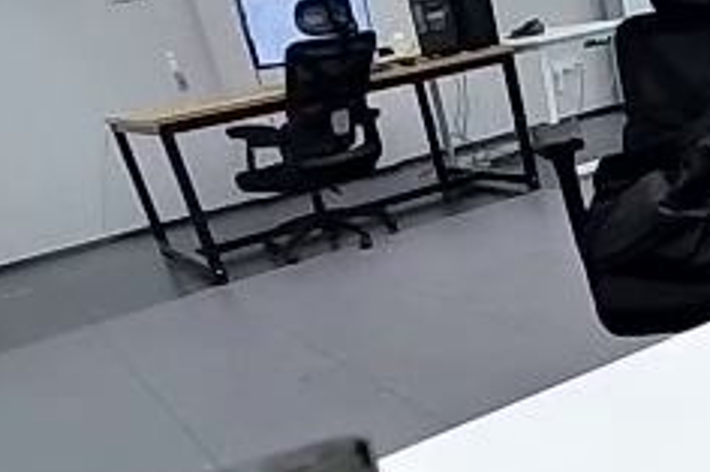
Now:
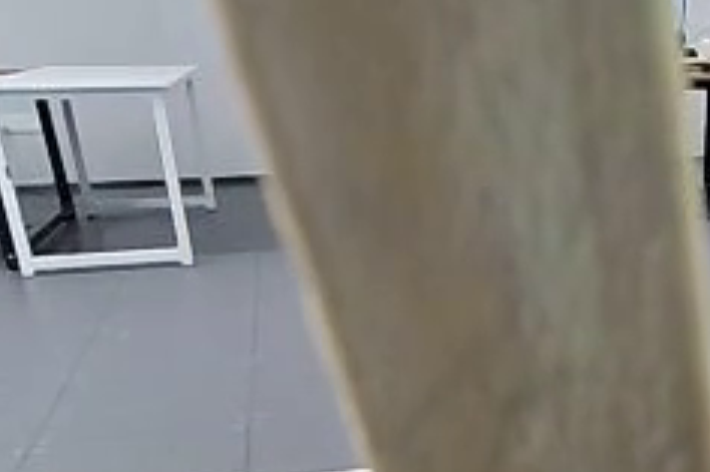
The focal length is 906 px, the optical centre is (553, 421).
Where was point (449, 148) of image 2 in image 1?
moved
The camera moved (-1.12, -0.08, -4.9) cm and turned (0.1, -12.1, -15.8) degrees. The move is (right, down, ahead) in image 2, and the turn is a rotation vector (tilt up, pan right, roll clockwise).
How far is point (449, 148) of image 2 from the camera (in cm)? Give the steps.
Same point in image 1: it moved, so can't triangulate
Estimated depth ≈ 5.3 cm
